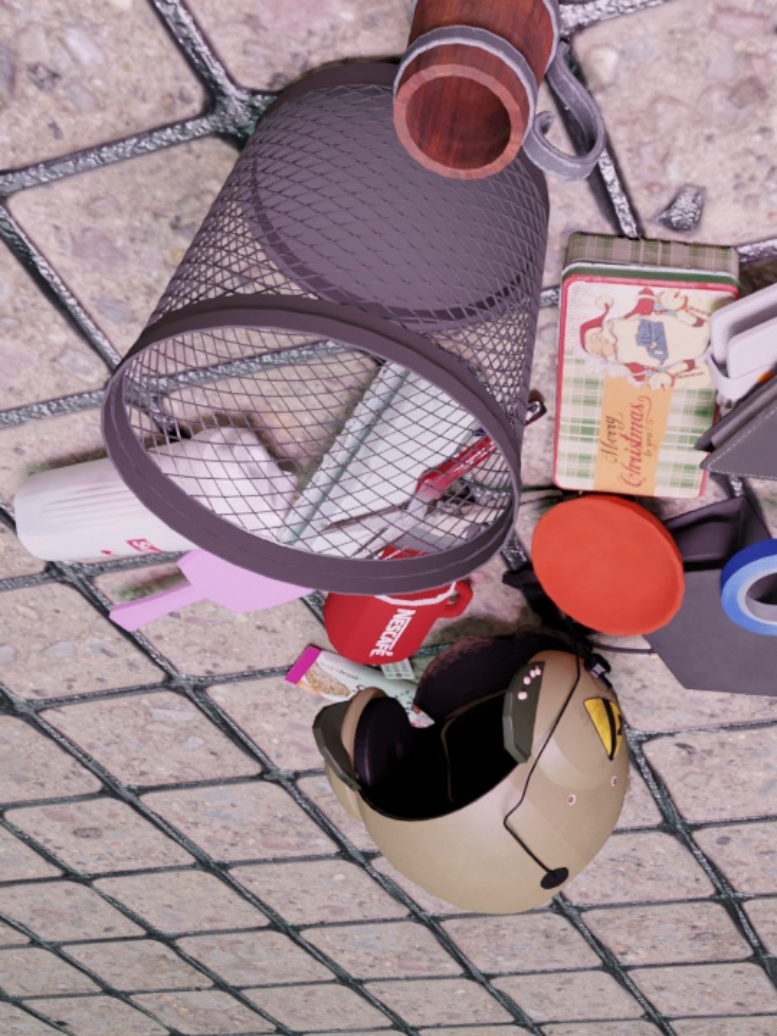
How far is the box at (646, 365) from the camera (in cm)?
89.6
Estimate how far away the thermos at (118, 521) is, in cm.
101.8
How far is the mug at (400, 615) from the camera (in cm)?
108.8
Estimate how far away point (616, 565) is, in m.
0.97
